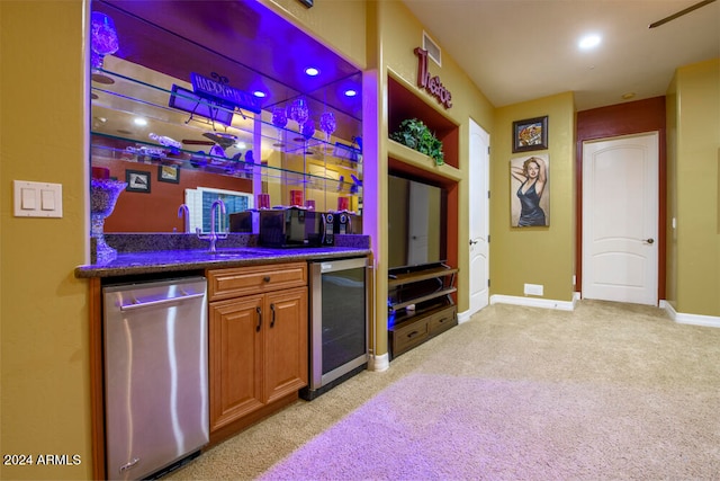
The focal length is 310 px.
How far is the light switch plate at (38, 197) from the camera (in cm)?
108.8
